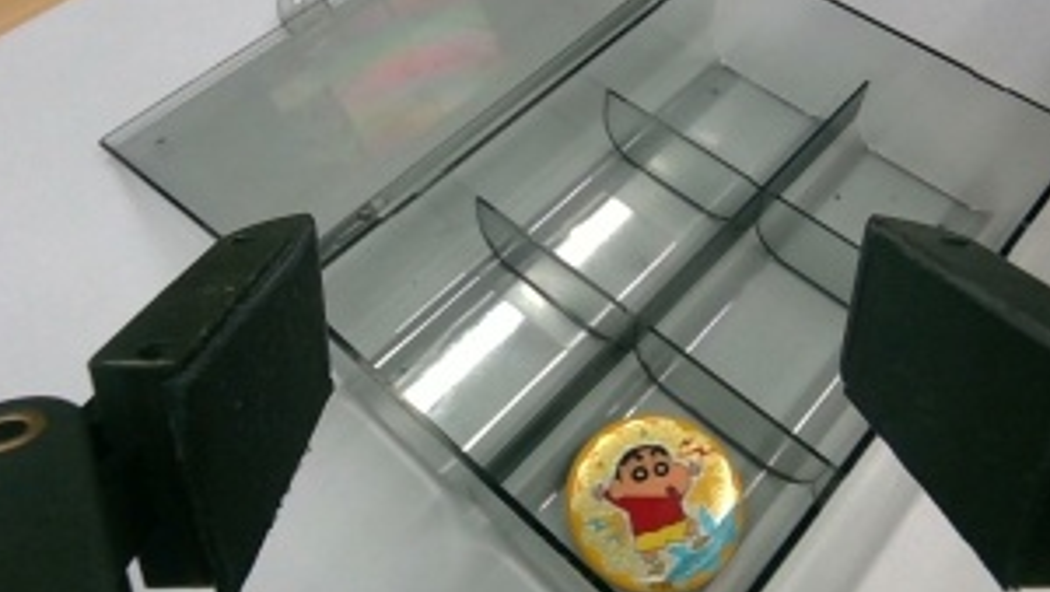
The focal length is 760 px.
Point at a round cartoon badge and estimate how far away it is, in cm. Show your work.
Location: (652, 492)
Endpoints: (568, 506), (740, 506)
Apparent size = 740 − 568 = 172 px
Physical size ≈ 4.2 cm
Depth = focal length × physical size ÷ apparent size = 760 × 4.2 ÷ 172 = 18.6 cm
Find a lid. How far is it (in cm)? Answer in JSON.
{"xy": [323, 124], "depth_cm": 27.1}
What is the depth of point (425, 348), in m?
0.222
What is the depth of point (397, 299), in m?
0.230
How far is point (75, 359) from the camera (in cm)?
22.4
